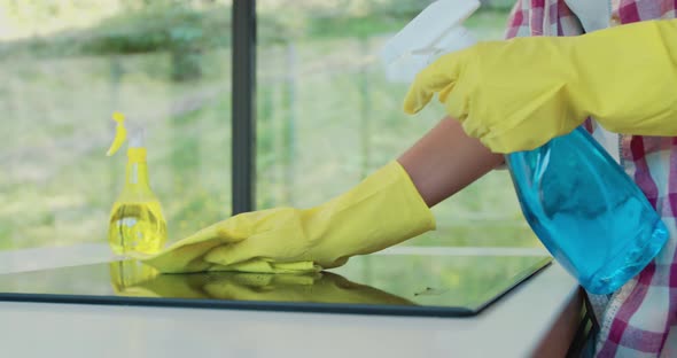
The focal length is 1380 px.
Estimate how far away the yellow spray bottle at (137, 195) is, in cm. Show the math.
Edges: (121, 113), (123, 255)
Actual size ≈ 19.7 cm
Apparent size = √((123 − 121)² + (255 − 113)²) = 142 px
Distance from the camera = focal length × actual size / apparent size = 1380 × 19.7 / 142 = 191.5 cm
